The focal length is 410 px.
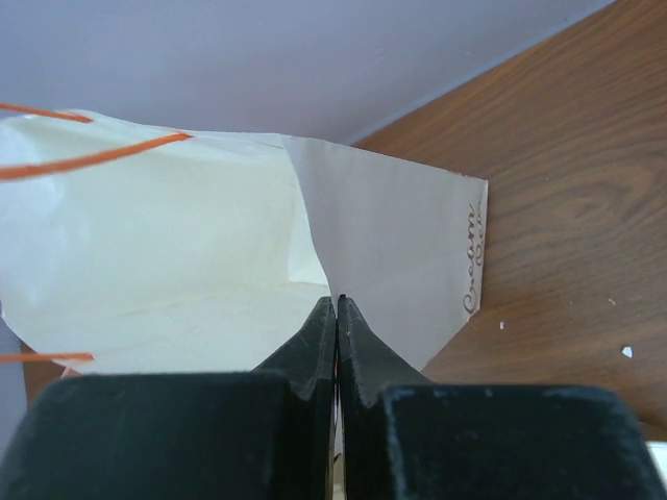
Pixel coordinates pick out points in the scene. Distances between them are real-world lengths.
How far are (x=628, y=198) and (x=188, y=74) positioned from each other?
1.148ft

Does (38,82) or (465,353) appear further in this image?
(465,353)

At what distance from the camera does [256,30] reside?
0.874ft

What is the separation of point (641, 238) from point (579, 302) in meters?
0.07

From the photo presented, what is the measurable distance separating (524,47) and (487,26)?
61 millimetres

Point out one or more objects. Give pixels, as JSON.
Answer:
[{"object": "cream paper bag", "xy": [208, 260]}]

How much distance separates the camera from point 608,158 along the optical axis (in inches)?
13.15

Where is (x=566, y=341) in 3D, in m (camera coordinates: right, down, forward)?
(0.186, 0.070, 0.336)

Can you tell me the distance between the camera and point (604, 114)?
338 mm

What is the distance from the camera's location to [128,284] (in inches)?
12.47

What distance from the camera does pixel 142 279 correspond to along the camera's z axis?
0.32m

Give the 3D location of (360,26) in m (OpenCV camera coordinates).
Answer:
(0.013, -0.164, 0.290)

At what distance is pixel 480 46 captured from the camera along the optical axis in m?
0.35

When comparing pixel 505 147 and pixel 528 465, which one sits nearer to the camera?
pixel 528 465

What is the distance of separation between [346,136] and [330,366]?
0.37m

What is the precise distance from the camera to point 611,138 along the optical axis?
335 millimetres

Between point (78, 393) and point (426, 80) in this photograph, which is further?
point (426, 80)

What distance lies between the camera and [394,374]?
0.269 ft
